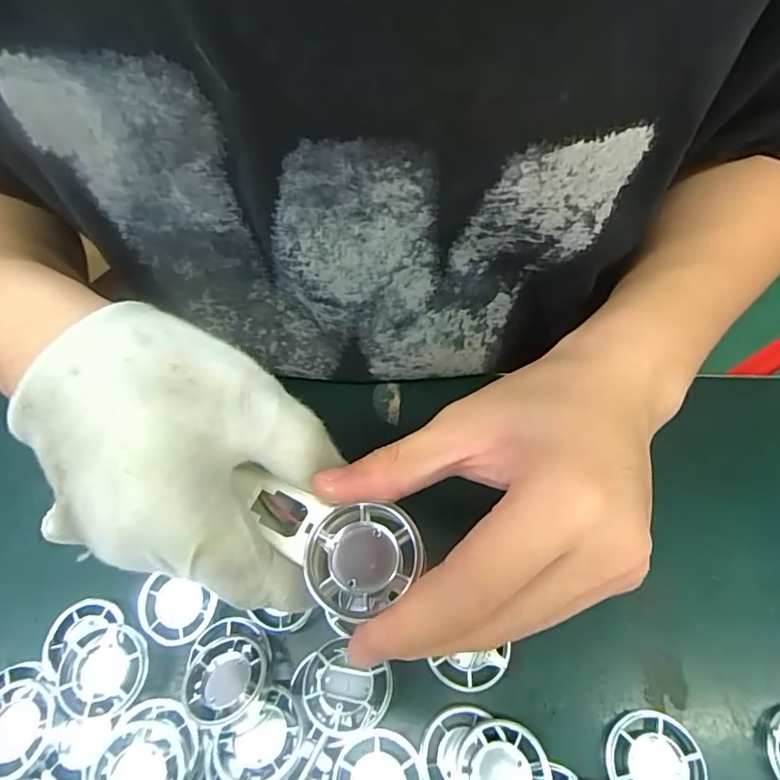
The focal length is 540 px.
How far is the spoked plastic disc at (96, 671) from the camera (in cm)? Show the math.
Endpoints: (102, 627), (102, 716)
True span ≈ 4.0 cm
Apparent span = 716 − 627 = 89 px
Depth = focal length × true span ÷ apparent span = 540 × 4.0 ÷ 89 = 24.3 cm
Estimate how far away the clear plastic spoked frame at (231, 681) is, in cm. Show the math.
Endpoints: (226, 637), (226, 725)
True span ≈ 3.9 cm
Apparent span = 725 − 637 = 88 px
Depth = focal length × true span ÷ apparent span = 540 × 3.9 ÷ 88 = 23.9 cm
